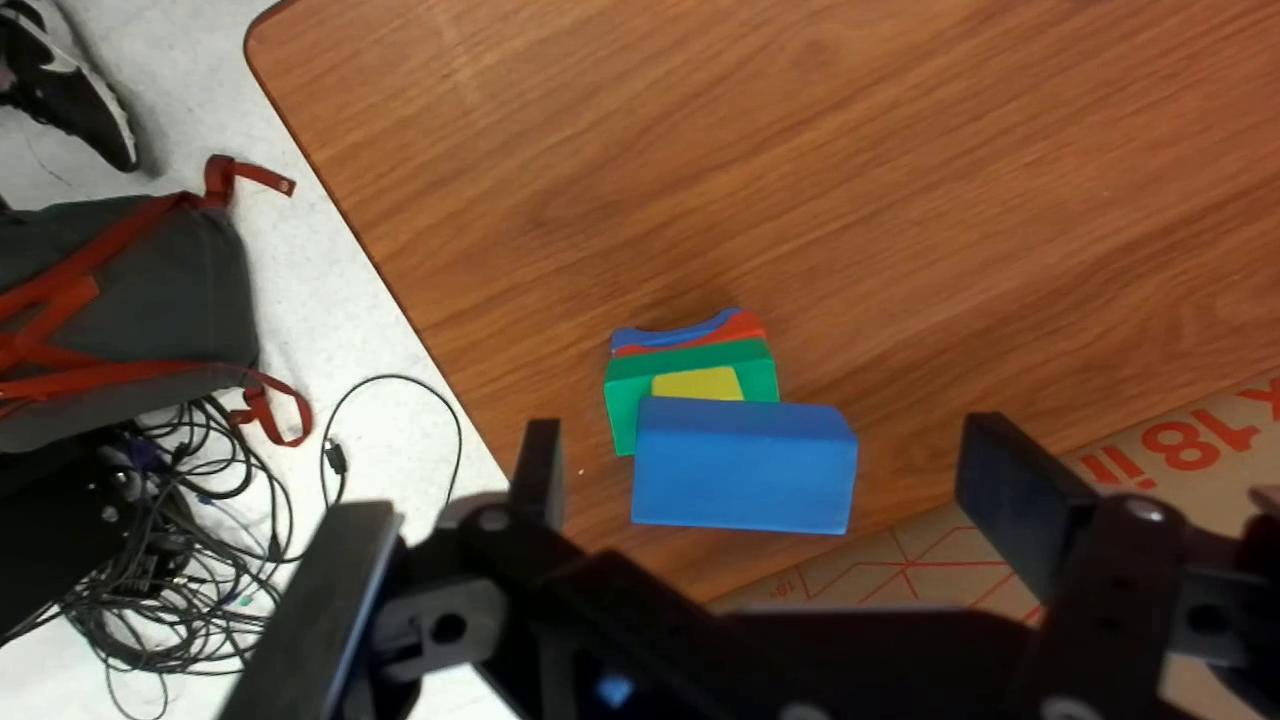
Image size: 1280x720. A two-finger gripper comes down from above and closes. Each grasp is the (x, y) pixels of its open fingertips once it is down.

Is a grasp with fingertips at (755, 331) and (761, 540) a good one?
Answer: Yes

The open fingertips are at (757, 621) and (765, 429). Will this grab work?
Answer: No

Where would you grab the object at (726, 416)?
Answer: [[597, 436], [867, 452]]

